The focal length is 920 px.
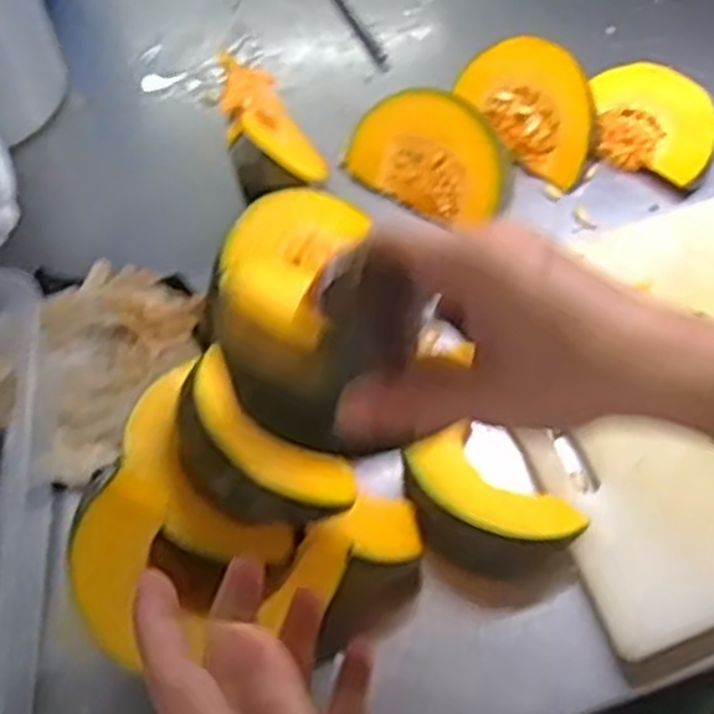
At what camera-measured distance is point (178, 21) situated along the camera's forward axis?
79.6 centimetres

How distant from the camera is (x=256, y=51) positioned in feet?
2.496

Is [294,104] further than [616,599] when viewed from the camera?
Yes

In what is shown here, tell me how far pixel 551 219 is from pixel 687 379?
0.338 meters

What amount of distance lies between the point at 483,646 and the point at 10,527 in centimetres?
24.8

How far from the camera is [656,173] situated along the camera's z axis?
24.58 inches

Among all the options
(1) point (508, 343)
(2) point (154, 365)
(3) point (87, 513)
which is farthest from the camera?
(2) point (154, 365)

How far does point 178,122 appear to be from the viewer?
31.29 inches

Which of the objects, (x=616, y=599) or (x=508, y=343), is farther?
(x=616, y=599)

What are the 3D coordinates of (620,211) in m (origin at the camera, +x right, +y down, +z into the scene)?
(0.186, -0.103, 0.625)

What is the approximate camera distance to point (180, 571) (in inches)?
18.10

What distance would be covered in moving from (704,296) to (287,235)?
26.2 cm

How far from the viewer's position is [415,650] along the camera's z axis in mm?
480

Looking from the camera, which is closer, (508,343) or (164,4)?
(508,343)

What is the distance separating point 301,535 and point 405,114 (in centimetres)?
30.9

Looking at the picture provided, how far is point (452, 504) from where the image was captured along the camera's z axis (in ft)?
1.564

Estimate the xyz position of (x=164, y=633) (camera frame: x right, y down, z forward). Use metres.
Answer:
(-0.064, 0.095, 0.345)

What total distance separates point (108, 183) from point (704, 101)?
1.588 ft

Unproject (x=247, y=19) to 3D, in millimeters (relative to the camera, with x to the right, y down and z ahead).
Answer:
(-90, -289, 786)

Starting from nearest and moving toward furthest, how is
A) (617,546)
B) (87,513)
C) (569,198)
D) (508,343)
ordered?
1. (508,343)
2. (87,513)
3. (617,546)
4. (569,198)

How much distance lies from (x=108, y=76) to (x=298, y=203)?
28.4 centimetres

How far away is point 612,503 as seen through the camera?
0.490 m

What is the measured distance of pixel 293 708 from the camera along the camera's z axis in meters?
0.286
